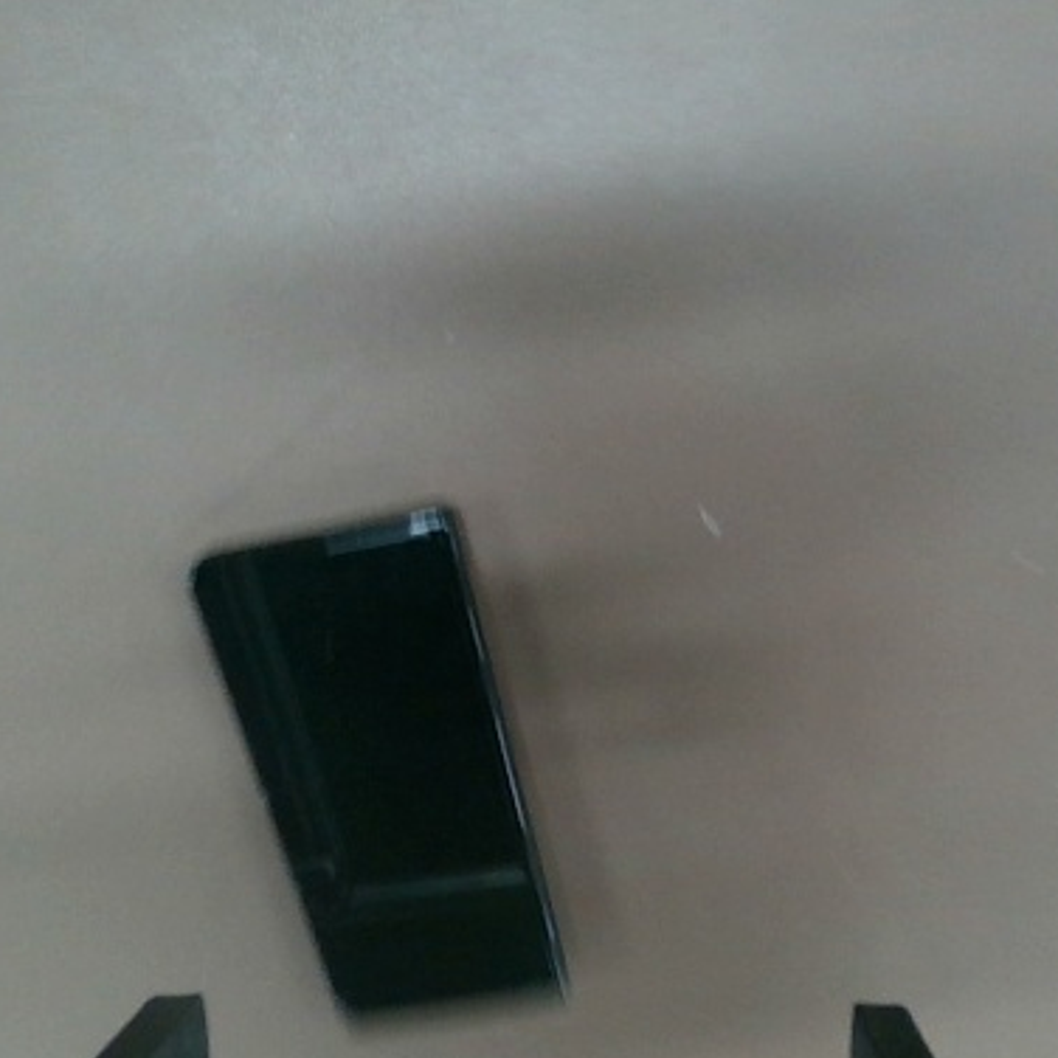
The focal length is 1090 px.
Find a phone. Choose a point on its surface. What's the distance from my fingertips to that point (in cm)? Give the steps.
Where the fingertips would meet: pixel (540, 1028), depth: about 16.4 cm
Phone: pixel (344, 628), depth: about 29.5 cm
Ahead = object depth - fingertip depth = 29.5 - 16.4 = 13.1 cm
Right of the fingertips: about -6.2 cm
Down from the fingertips: about -6.1 cm
Straight-line distance = sqrt(ahead^2 + right^2 + down^2) = sqrt(13.1^2 + (-6.2)^2 + (-6.1)^2) = 15.7 cm
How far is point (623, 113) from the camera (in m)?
0.26
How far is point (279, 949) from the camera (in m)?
0.34
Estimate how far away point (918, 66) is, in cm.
25.5
